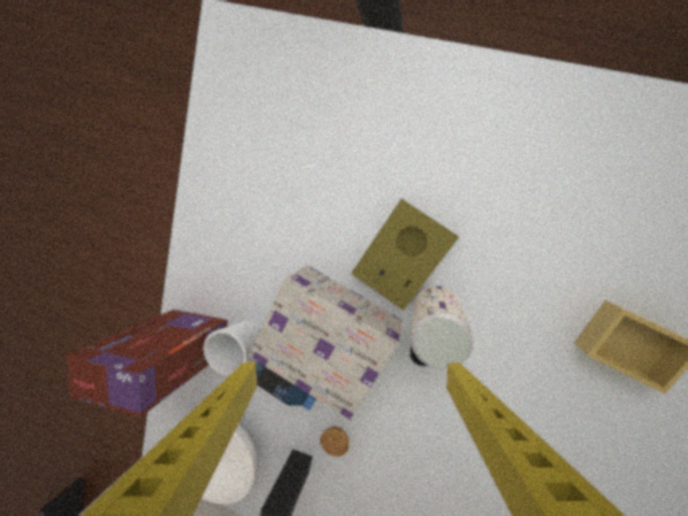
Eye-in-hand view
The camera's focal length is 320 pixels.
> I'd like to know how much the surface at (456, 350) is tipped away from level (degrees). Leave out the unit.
0
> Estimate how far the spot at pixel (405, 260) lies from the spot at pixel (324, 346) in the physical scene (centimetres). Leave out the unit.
16.1
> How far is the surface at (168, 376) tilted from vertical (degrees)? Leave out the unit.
0
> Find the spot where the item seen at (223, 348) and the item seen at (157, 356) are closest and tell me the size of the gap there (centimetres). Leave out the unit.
0.7
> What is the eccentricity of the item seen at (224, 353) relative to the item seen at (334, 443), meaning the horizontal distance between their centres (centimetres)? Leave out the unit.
23.0
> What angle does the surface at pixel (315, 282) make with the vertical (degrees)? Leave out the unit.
0
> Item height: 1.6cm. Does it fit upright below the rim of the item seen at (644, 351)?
yes
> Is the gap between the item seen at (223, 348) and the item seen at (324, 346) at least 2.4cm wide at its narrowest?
no
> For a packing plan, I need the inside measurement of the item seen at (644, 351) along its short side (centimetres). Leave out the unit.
5.7
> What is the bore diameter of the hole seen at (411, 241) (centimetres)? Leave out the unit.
4.2
